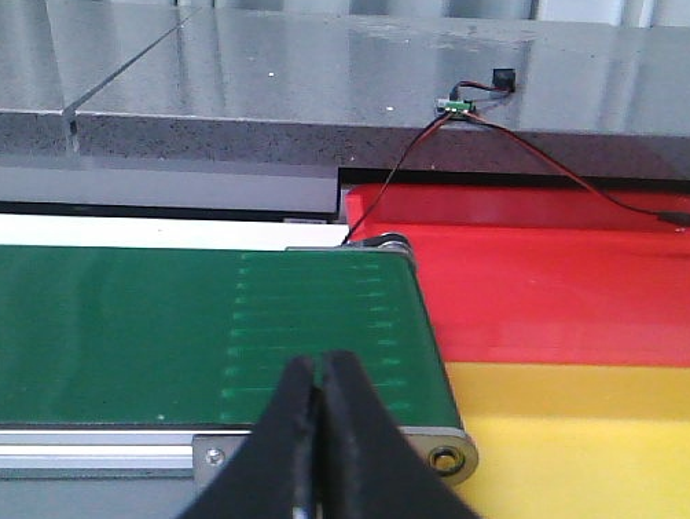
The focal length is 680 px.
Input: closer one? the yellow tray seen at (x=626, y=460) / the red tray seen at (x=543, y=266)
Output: yellow tray
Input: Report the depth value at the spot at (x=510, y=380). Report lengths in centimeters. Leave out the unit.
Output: 38.4
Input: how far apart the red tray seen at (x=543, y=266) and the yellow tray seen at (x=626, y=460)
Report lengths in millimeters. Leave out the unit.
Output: 204
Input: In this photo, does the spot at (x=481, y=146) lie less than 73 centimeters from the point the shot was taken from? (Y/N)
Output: Y.
